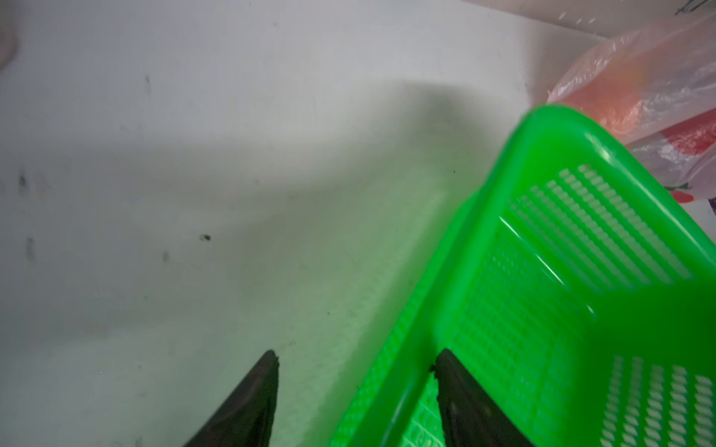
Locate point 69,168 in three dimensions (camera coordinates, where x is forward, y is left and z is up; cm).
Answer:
(15.1, 17.3, 2.7)

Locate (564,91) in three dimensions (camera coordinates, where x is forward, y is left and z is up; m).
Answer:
(0.309, -0.255, 0.145)

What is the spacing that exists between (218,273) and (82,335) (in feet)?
0.23

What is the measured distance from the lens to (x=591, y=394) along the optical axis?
22.3 centimetres

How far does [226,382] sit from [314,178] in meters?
0.14

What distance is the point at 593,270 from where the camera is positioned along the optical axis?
0.23m

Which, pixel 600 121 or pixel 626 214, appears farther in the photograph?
pixel 600 121

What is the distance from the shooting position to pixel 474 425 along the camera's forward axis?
0.217 ft

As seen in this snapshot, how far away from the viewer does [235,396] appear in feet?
0.23

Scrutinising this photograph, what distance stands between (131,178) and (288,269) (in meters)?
0.11

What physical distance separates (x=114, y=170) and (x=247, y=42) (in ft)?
0.45

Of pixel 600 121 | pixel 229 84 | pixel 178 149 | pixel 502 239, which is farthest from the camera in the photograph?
pixel 600 121

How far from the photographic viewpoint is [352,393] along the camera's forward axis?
0.18 meters

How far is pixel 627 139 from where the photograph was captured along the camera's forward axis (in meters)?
0.29

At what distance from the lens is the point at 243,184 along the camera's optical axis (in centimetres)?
18.4

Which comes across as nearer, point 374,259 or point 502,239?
point 374,259

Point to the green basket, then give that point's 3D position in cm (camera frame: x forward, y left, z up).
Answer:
[543, 155], at (18.8, -13.9, 4.3)

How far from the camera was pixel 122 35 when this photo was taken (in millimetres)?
180
